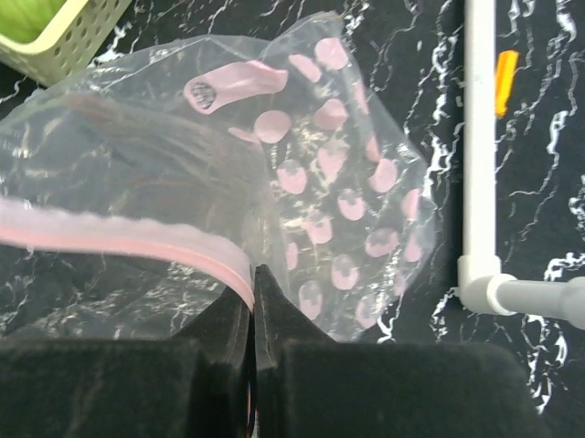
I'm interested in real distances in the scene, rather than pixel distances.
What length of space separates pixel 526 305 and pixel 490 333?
9.1 centimetres

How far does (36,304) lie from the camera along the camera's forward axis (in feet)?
0.959

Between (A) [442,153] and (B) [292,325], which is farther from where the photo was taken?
(A) [442,153]

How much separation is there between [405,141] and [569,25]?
253mm

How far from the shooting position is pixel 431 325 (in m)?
0.369

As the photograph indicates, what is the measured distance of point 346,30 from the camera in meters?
0.396

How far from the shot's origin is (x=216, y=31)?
1.193ft

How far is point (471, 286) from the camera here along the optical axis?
1.165 ft

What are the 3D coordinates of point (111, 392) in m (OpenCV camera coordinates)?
(-0.015, 0.014, 0.031)

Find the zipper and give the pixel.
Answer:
[98,233]

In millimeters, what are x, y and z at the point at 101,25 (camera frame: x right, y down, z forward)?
(-158, -162, 316)

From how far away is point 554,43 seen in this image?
1.483 feet

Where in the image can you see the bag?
[345,173]

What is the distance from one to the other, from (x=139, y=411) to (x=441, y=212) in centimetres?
39.0

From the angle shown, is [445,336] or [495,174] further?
[495,174]

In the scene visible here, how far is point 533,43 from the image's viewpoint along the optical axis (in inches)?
17.55

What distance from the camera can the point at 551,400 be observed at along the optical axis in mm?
385

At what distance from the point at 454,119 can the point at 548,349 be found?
0.780 feet

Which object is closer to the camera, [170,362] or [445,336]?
[170,362]
